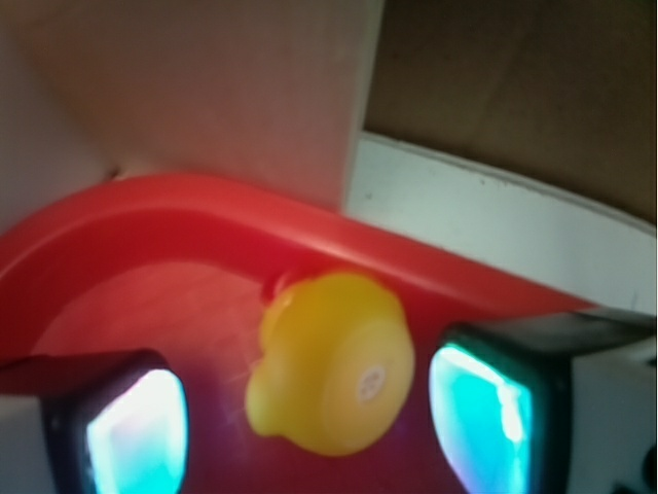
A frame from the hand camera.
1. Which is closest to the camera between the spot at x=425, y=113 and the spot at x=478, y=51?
the spot at x=478, y=51
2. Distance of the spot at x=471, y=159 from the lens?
about 108 millimeters
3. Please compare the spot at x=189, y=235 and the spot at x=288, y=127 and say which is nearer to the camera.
the spot at x=288, y=127
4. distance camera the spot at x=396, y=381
about 63 millimeters
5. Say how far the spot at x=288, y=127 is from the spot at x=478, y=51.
about 57 millimeters
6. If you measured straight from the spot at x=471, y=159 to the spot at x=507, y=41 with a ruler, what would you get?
about 38 millimeters
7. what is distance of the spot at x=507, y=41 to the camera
about 76 millimeters
